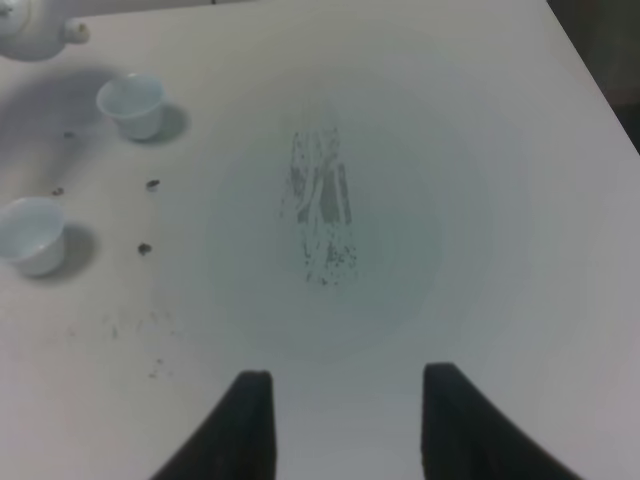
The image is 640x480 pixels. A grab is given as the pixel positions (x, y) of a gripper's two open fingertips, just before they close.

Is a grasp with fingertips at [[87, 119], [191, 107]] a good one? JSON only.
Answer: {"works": true}

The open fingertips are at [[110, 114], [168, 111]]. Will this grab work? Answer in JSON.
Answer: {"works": false, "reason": "too_narrow"}

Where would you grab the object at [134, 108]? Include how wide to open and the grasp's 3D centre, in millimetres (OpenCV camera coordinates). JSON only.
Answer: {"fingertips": [[94, 132], [183, 109]], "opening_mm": 77, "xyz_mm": [-155, -107, 525]}

